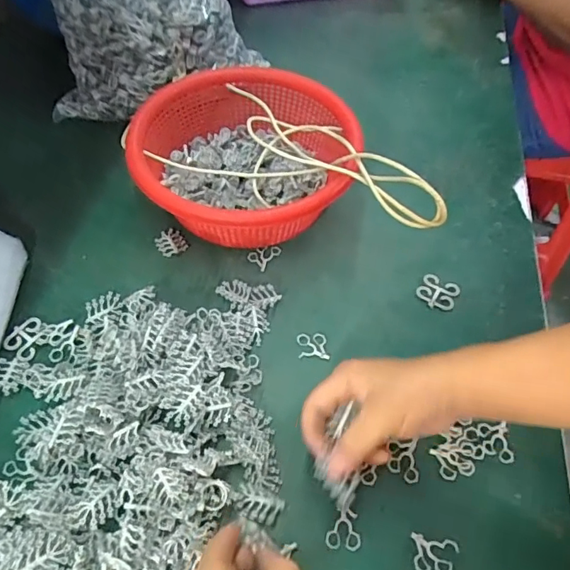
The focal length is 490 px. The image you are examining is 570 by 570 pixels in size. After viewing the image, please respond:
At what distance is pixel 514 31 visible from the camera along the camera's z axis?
2.990 feet

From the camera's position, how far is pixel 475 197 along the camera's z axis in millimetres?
562

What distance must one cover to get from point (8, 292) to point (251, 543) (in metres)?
0.328

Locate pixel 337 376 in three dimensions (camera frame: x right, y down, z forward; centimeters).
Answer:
(3.8, 6.6, 35.6)

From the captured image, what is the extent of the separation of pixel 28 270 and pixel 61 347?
10.8 centimetres

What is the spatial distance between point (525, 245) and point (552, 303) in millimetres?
886

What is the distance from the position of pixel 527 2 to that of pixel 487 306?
1.852 feet

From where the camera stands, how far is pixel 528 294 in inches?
19.11

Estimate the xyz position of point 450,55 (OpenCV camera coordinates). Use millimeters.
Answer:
(235, -327, 700)

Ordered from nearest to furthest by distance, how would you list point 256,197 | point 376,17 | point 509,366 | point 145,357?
point 509,366, point 145,357, point 256,197, point 376,17

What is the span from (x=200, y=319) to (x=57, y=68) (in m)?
0.452

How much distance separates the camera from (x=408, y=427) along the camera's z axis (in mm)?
327

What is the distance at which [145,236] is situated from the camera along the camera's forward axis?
1.717 feet

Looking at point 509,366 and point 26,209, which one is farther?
point 26,209

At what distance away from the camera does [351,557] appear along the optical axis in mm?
354

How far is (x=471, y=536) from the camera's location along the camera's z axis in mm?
363

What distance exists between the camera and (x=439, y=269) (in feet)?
1.645

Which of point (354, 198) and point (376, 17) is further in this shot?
point (376, 17)

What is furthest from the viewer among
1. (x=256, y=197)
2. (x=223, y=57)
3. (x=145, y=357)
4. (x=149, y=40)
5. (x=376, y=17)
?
(x=376, y=17)

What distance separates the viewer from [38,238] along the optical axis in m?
0.518

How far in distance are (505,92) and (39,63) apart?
622 mm

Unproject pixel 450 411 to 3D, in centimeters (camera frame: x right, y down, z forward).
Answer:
(11.1, 8.5, 33.1)

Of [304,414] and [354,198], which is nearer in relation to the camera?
[304,414]
